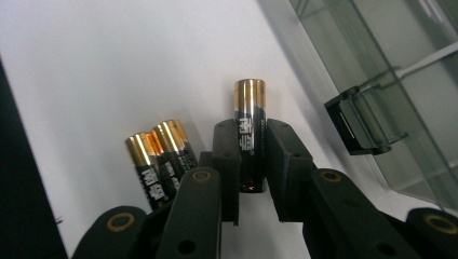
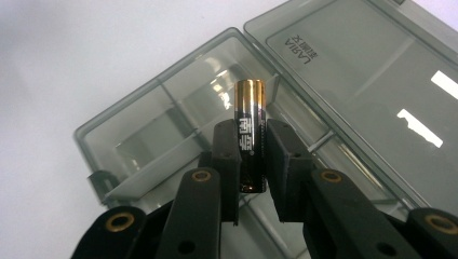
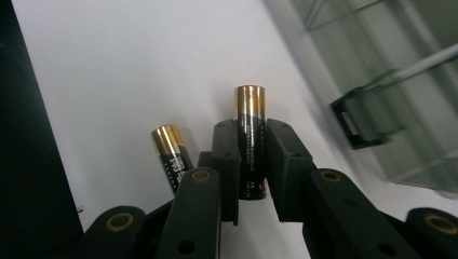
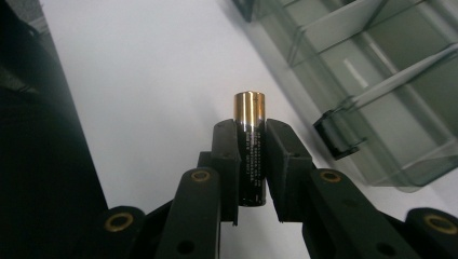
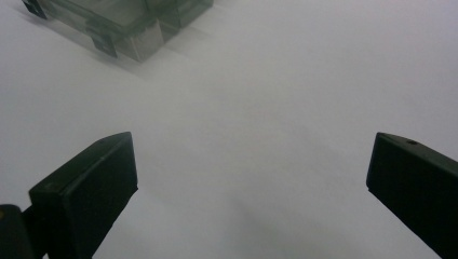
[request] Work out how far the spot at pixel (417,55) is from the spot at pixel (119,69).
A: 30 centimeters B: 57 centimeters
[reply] A: 30 centimeters
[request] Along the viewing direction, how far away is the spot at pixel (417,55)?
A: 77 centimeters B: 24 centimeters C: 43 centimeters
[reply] B: 24 centimeters
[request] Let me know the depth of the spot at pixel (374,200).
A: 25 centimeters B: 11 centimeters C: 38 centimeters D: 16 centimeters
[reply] D: 16 centimeters
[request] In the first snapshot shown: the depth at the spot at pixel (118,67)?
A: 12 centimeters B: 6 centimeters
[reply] A: 12 centimeters
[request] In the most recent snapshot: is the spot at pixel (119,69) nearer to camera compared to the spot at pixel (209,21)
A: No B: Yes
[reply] B: Yes
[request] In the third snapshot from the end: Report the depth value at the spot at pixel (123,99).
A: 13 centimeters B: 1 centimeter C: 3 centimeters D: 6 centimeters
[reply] A: 13 centimeters
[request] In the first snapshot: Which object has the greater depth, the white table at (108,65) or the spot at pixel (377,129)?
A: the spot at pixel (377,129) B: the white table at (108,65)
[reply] B: the white table at (108,65)
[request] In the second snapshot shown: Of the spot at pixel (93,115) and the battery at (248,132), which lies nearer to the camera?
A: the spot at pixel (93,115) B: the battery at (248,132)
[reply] B: the battery at (248,132)
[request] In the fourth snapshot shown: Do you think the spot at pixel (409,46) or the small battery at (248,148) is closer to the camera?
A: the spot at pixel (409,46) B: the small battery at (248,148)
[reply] B: the small battery at (248,148)
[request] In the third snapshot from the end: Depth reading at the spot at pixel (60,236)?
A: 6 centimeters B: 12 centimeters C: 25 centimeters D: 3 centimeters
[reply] B: 12 centimeters
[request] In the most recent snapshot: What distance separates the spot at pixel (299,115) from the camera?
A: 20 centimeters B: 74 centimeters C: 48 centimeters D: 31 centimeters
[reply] A: 20 centimeters
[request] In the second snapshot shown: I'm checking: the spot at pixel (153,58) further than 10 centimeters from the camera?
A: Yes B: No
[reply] A: Yes
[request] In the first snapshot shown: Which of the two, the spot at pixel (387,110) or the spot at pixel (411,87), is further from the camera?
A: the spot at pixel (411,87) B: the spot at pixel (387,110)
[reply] A: the spot at pixel (411,87)
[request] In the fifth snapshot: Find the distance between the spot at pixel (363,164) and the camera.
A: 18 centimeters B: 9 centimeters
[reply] A: 18 centimeters
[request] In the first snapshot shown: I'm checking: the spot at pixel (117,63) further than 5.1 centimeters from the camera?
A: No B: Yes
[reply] B: Yes
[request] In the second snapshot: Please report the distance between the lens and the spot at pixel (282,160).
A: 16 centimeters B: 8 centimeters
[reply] B: 8 centimeters
